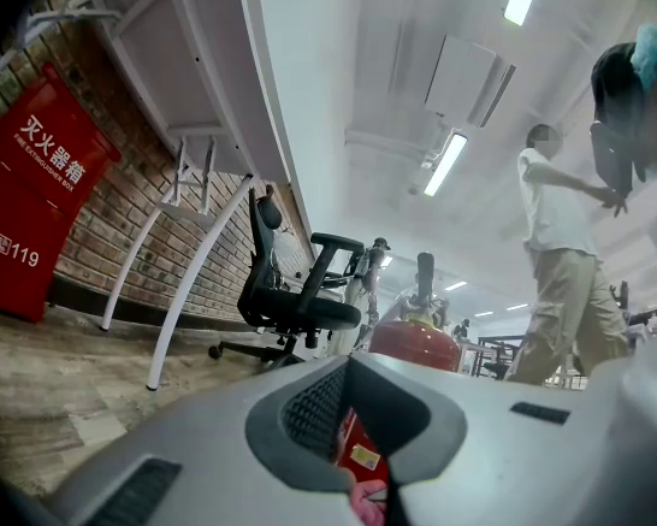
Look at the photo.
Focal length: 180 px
quick check: the spot at pixel <396, 240> or the black office chair at <283, 299> closer to cam?
Options: the black office chair at <283, 299> | the spot at pixel <396, 240>
the black office chair at <283, 299>
When you look at this photo, can you tell me which of the two, the spot at pixel <448, 258> or the spot at pixel <416, 195>, is positioned farther away from the camera that took it?
Options: the spot at pixel <448, 258> | the spot at pixel <416, 195>
the spot at pixel <448, 258>
Tell me the distance from the viewpoint to the spot at pixel <368, 161>.
Options: 629 cm | 1368 cm | 133 cm | 290 cm
290 cm
From the camera, how far is the spot at pixel <447, 234>?
Options: 50 cm | 96 cm | 352 cm | 184 cm
352 cm
Please tell me the depth of the spot at pixel <339, 199> as seen from the camera.
Options: 640 cm | 327 cm | 167 cm
327 cm
What's the depth to the spot at pixel <491, 241>?
Options: 306 cm | 496 cm
306 cm
